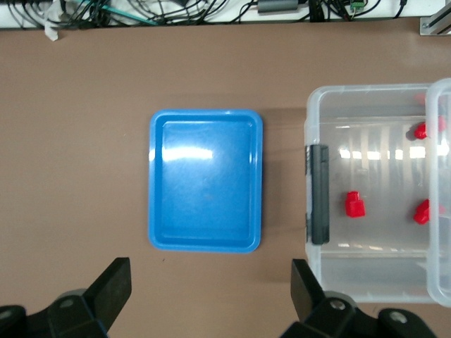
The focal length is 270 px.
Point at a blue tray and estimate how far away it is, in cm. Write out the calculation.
Position in the image: (206, 151)
Edges: (204, 250), (206, 109)
Size in pixels = sqrt((206 - 204)^2 + (250 - 109)^2) = 141 px
Physical size ≈ 32.9 cm
Distance from the camera = focal length * physical size / size in pixels = 270 * 32.9 / 141 = 63.0 cm
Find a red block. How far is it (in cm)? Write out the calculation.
Position in the image: (354, 205)
Edges: (355, 191), (355, 217)
Size in pixels = 217 - 191 = 26 px
Physical size ≈ 5.9 cm
Distance from the camera = focal length * physical size / size in pixels = 270 * 5.9 / 26 = 61.3 cm
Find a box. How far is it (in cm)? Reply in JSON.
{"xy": [378, 256], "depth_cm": 63.6}
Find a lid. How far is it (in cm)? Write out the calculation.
Position in the image: (439, 91)
Edges: (438, 82), (438, 302)
Size in pixels = 302 - 82 = 220 px
Physical size ≈ 37.3 cm
Distance from the camera = focal length * physical size / size in pixels = 270 * 37.3 / 220 = 45.8 cm
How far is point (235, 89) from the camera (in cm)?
65.4
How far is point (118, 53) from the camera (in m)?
0.672
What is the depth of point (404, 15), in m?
0.628
